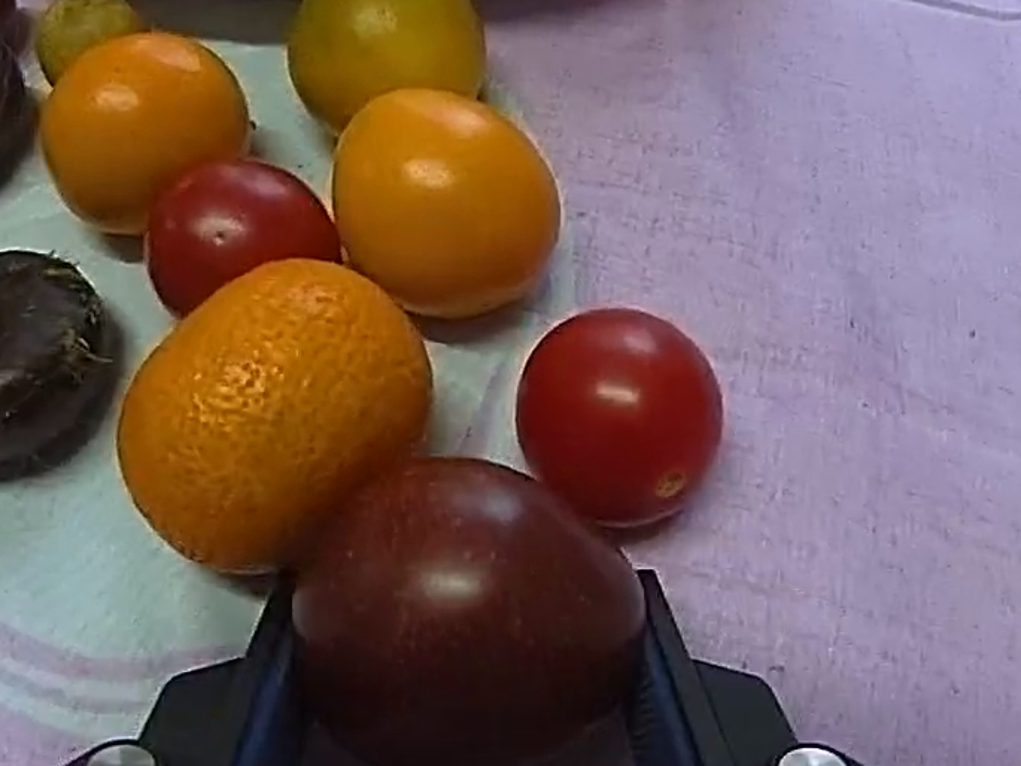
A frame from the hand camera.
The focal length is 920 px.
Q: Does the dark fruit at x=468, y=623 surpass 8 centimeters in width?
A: No
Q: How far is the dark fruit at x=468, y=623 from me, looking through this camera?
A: 9.0 centimeters
